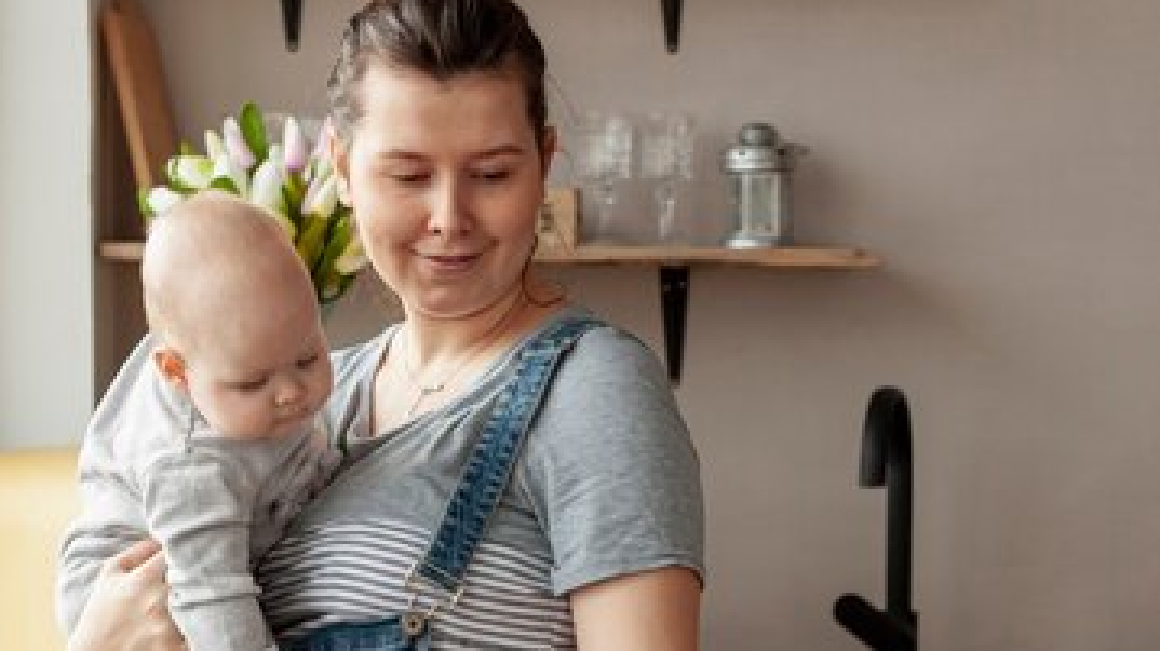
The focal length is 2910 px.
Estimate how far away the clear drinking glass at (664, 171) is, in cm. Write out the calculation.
Edges: (667, 114), (667, 244)
Physical span ≈ 17.0 cm
Span in pixels = 244 − 114 = 130 px
Depth = focal length × physical span ÷ span in pixels = 2910 × 17.0 ÷ 130 = 380.5 cm
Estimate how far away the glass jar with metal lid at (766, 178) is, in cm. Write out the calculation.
Edges: (761, 122), (761, 249)
Physical span ≈ 16.5 cm
Span in pixels = 249 − 122 = 127 px
Depth = focal length × physical span ÷ span in pixels = 2910 × 16.5 ÷ 127 = 378.1 cm
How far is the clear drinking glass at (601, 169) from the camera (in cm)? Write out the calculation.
Edges: (604, 114), (604, 240)
Physical span ≈ 16.6 cm
Span in pixels = 240 − 114 = 126 px
Depth = focal length × physical span ÷ span in pixels = 2910 × 16.6 ÷ 126 = 383.4 cm
